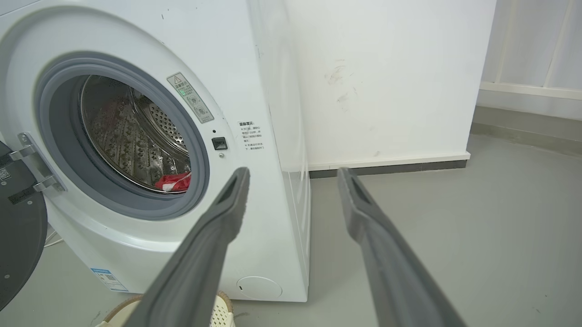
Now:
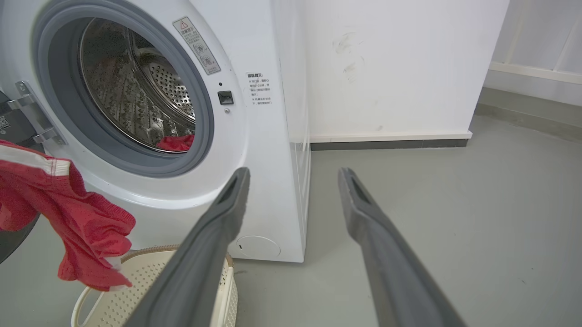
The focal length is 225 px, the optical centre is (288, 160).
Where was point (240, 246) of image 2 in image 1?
[240, 287]
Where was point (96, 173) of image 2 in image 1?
[94, 217]
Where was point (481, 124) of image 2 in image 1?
[478, 143]
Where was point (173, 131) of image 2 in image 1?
[172, 167]
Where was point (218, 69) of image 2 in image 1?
[211, 117]
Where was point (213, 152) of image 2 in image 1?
[208, 195]
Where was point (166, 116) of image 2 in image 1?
[166, 153]
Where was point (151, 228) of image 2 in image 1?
[146, 272]
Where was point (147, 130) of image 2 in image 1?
[147, 168]
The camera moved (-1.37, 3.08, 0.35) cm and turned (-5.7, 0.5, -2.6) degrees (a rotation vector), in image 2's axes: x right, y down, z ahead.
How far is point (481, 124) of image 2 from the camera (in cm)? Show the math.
Same point in image 1: (478, 143)
Lens distortion: small
Corrected for the turn = (478, 143) rotated by (5.7, -0.5, 2.6) degrees = (478, 129)
Disparity in y = 129 - 124 = 5 px, too small to triangulate
Depth ~ 107.7 cm
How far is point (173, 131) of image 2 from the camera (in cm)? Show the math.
Same point in image 1: (172, 167)
Lens distortion: small
Corrected for the turn = (172, 167) rotated by (5.7, -0.5, 2.6) degrees = (169, 139)
Disparity in y = 139 - 131 = 8 px, too small to triangulate
Depth ~ 76.7 cm
